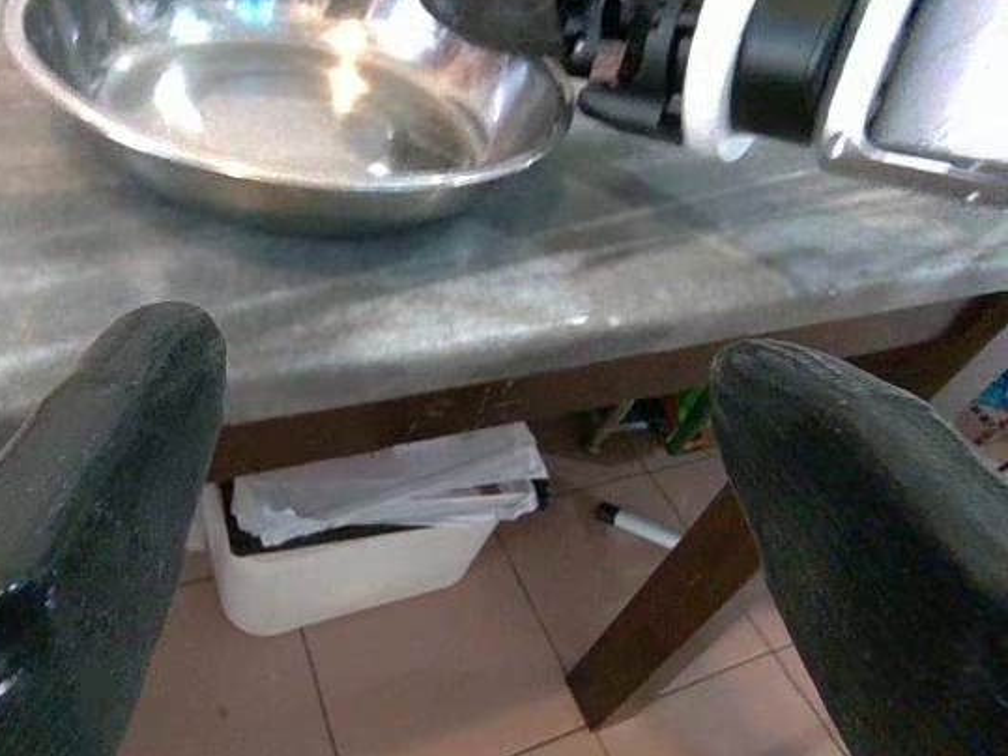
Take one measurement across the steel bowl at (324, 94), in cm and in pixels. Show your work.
True size ≈ 14.2 cm
Endpoints: (4, 36), (560, 137)
Size in the image = √((560 - 4)² + (137 - 36)²) = 565 px
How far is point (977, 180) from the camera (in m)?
0.173
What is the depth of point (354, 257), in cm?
19.0
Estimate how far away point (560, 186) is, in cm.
22.1
